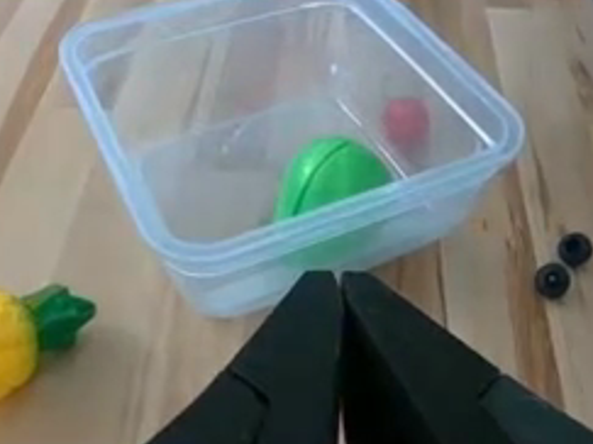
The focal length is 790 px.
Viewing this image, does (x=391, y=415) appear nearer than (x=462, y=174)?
Yes

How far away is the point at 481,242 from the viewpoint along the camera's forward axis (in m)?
0.379

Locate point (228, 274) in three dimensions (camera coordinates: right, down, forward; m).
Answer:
(-0.027, 0.020, 0.311)

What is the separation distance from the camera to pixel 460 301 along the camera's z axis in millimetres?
354

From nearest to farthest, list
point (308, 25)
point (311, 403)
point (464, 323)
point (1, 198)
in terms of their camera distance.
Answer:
point (311, 403)
point (464, 323)
point (1, 198)
point (308, 25)

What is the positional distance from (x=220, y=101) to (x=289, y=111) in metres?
0.040

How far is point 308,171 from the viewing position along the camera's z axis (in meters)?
0.350

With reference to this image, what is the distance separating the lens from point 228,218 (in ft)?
1.269

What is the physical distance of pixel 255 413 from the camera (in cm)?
6.7

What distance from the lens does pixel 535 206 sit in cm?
39.6

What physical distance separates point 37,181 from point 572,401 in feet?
0.890

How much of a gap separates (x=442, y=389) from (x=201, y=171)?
0.345 m

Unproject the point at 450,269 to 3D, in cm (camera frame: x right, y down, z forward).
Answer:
(7.0, 2.1, 36.8)

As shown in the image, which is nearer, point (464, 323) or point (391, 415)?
point (391, 415)

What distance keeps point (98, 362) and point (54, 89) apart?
193 millimetres

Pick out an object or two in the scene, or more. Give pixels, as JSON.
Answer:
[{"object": "green fruit", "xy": [333, 186]}]

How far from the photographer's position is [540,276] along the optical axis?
1.172ft

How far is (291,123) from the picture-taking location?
437 millimetres
